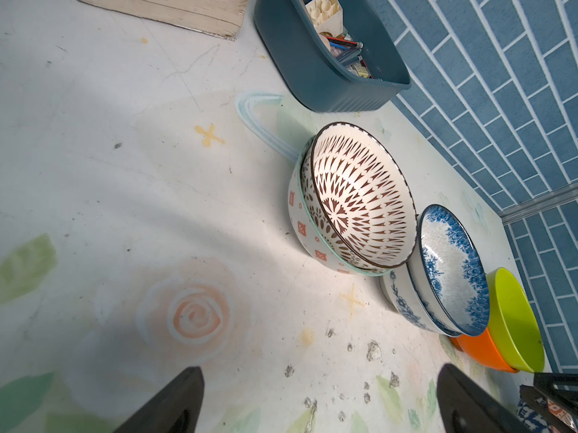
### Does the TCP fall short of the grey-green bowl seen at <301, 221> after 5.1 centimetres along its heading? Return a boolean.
true

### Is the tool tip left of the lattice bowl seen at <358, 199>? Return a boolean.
true

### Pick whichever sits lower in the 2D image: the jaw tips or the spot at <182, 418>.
the spot at <182, 418>

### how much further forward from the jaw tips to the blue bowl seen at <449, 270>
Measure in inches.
6.7 inches

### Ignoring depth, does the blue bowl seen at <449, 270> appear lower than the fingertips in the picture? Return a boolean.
false

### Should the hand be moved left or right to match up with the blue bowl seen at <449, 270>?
right

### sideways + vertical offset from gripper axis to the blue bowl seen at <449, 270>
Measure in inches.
6.0 inches to the right, then 3.1 inches down

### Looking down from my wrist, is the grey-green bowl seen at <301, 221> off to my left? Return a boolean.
true

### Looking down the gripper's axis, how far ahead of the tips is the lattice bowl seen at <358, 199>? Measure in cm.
17.0 centimetres

